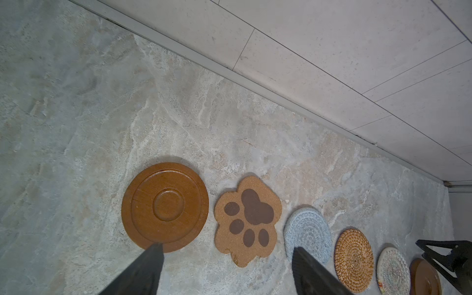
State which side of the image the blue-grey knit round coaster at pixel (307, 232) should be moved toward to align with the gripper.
left
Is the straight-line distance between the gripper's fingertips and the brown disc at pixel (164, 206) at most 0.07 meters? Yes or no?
no
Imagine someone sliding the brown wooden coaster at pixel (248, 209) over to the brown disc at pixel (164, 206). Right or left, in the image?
left
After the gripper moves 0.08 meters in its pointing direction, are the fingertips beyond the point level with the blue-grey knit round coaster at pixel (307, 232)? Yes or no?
no
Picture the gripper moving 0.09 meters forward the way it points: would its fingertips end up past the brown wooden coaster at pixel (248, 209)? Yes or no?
no
